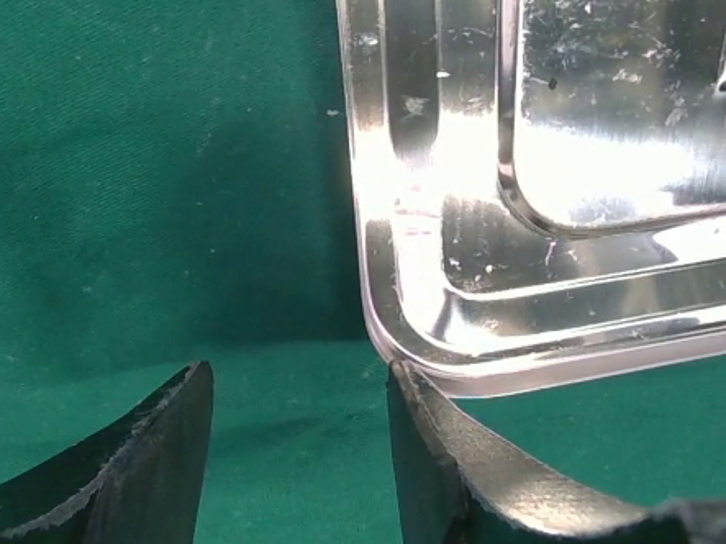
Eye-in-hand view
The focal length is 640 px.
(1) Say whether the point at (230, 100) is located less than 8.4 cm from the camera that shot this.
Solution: No.
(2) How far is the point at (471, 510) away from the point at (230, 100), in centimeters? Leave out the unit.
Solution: 9.3
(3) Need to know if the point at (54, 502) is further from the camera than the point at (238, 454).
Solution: No.
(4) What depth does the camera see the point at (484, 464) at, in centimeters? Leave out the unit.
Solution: 8.7
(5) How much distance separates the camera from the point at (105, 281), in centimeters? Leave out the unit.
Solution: 14.3
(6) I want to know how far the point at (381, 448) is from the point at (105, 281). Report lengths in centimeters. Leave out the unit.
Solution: 8.9
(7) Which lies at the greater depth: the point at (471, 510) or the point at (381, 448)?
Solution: point at (381, 448)
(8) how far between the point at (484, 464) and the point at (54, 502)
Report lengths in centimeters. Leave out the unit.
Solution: 5.4
